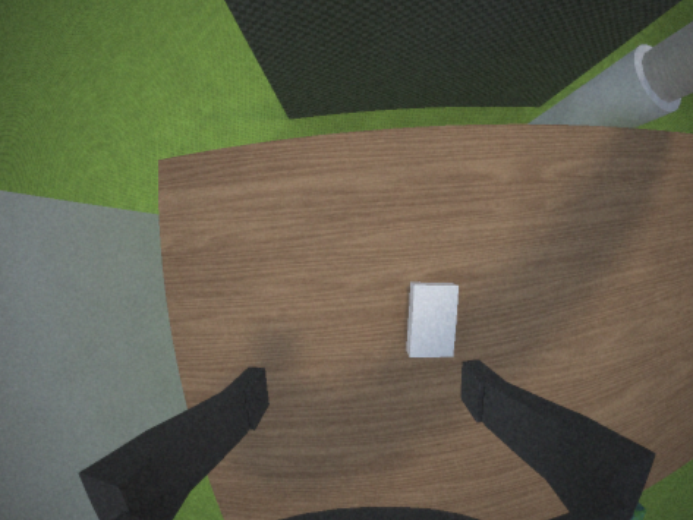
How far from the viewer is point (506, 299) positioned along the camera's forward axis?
0.29m

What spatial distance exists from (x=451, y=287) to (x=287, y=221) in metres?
0.14

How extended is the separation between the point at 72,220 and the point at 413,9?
72.3 cm

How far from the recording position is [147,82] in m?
1.12

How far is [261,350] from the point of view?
295mm

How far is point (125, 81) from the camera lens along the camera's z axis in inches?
44.31

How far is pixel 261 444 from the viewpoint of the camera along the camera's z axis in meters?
0.30

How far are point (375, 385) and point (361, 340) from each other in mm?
45

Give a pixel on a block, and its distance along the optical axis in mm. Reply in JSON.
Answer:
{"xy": [432, 320], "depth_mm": 269}

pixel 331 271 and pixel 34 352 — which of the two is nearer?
pixel 331 271

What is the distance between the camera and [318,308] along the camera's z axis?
0.955 ft

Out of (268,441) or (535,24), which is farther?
(535,24)

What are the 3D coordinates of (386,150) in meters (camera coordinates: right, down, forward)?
(0.033, -0.093, 0.282)

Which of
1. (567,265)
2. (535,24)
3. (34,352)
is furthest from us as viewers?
(535,24)

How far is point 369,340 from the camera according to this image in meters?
0.29

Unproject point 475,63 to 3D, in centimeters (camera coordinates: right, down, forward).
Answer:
(33.9, -51.4, 76.9)

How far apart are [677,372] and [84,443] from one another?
851mm

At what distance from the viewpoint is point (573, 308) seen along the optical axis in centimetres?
28.5
